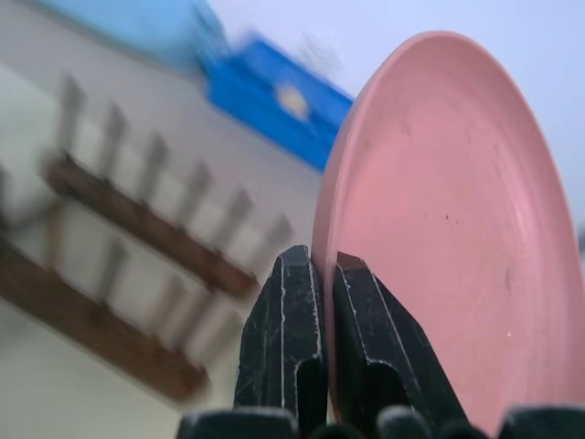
**Tell me which of the spot at [155, 346] and the spot at [474, 390] sits nearer to the lens.**
It looks like the spot at [474, 390] is nearer.

**Estimate the distance between the camera and the spot at [526, 251].**
Estimated at 19.1 cm.

**How far is the spot at [526, 251] to the spot at [333, 386]?**
approx 17.0 cm

**Relative to the camera, is the spot at [410, 162] nearer than the spot at [323, 324]?**
No.

**please estimate depth for the spot at [333, 386]**
Close to 7.1 cm.

**What depth does the camera see the spot at [545, 371] at?**
Its depth is about 17.4 cm.

**Length of the straight line joining the spot at [323, 324] and the spot at [410, 162]?**
9.7 cm or so.

